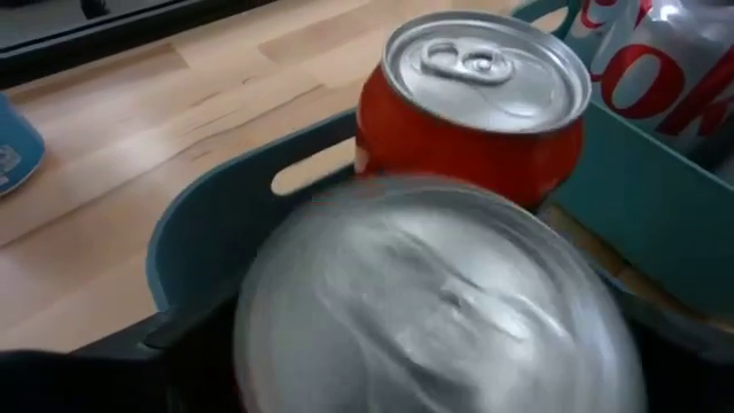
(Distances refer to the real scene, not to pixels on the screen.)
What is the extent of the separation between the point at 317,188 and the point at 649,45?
151mm

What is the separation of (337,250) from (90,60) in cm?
32.1

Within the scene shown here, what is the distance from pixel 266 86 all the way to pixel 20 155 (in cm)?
15.1

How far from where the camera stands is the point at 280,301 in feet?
0.224

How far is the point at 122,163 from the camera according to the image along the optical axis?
0.748 feet

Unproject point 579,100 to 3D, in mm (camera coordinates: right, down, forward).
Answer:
(52, -27, 91)

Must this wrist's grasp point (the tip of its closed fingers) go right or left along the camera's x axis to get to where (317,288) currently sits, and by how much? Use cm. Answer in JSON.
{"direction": "left", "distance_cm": 2.0}

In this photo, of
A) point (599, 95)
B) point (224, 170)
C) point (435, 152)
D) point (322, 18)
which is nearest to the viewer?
point (435, 152)

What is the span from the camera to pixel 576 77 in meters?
0.096

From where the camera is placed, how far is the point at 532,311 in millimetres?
62

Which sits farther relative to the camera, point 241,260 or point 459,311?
point 241,260

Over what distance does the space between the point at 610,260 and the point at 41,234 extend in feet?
1.022

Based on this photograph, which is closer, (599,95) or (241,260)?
(241,260)

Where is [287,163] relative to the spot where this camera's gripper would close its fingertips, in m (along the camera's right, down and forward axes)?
(-0.041, -0.037, 0.030)

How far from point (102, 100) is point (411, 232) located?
284mm

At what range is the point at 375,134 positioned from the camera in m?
0.098

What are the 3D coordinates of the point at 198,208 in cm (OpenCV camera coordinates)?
(-5.7, -0.1, 12.3)

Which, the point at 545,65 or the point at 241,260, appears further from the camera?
the point at 241,260

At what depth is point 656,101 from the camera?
15.6 centimetres

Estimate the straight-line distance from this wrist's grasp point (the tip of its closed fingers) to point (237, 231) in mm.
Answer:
68

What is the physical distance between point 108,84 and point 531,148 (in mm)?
302

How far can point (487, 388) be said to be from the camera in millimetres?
56

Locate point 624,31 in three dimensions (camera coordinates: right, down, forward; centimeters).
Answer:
(11.3, -7.9, 16.3)

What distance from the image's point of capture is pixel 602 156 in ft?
0.577

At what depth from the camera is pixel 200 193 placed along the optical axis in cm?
12.2

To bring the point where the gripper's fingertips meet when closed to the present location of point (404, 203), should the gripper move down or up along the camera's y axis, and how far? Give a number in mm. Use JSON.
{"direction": "up", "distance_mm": 20}

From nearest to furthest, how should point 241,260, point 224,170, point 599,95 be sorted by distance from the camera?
point 224,170 < point 241,260 < point 599,95
